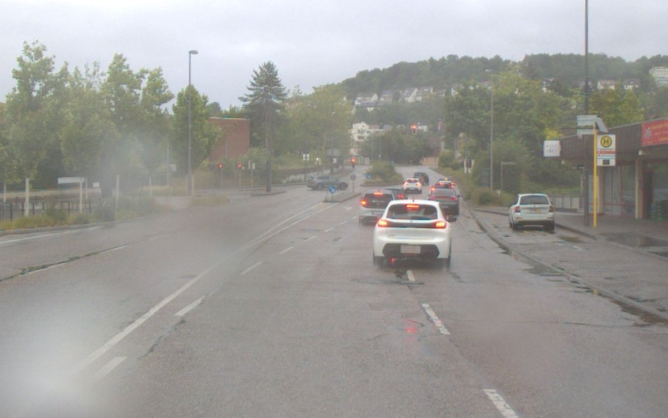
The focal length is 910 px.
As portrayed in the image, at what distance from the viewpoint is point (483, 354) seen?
9078 mm

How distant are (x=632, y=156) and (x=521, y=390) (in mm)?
38553

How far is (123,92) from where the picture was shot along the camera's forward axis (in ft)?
143

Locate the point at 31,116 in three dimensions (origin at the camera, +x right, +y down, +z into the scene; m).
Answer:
(-10.96, -3.21, 32.88)

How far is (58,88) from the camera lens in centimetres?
3387

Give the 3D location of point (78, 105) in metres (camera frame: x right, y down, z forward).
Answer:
(-10.82, -4.18, 38.49)

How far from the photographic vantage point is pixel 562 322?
11.7 meters

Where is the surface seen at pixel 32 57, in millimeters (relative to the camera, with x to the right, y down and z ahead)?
(-11200, -5343, 33664)

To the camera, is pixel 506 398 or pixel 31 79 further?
pixel 31 79

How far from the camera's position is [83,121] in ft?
128

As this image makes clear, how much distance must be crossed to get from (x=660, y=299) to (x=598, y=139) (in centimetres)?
2323

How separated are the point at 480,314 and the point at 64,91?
83.3ft

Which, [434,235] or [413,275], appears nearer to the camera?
[413,275]

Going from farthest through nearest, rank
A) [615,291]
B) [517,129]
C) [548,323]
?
[517,129], [615,291], [548,323]

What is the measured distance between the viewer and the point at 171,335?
383 inches

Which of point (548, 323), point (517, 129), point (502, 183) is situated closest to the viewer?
point (548, 323)

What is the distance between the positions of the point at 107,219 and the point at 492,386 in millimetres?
31594

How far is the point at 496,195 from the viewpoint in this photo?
6511cm

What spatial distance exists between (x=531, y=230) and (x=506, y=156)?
3832 cm

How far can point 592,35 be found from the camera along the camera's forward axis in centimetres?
3746

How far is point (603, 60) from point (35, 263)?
26036 mm

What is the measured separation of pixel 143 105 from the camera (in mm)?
44152

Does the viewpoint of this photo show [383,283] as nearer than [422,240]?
Yes
